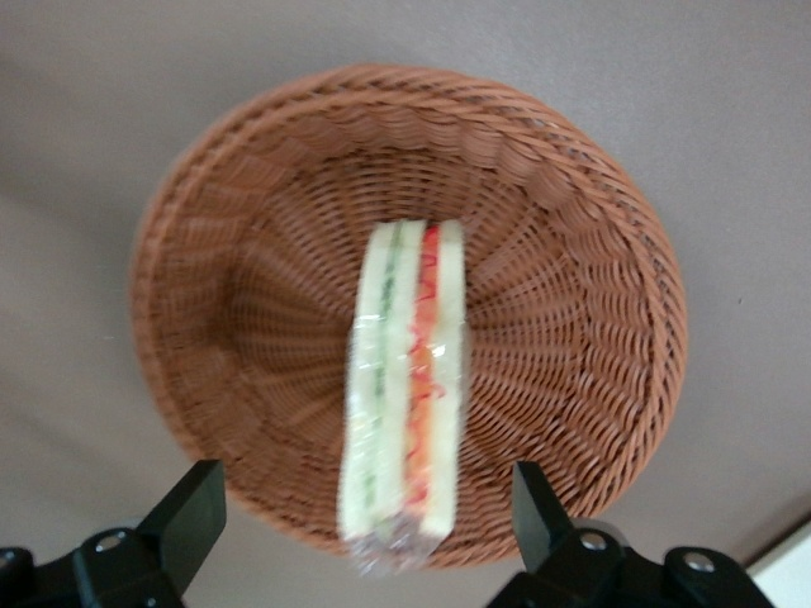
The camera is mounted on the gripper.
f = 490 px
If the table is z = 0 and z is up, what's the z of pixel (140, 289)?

2.0 inches

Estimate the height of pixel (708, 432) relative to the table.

0.0 inches

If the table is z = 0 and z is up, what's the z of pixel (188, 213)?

1.8 inches

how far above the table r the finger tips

5.9 inches

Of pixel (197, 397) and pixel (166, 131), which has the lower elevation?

Pixel (166, 131)

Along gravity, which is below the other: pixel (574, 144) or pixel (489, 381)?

Pixel (489, 381)

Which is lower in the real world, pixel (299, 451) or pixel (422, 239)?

Pixel (299, 451)

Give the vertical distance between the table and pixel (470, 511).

1.3 inches

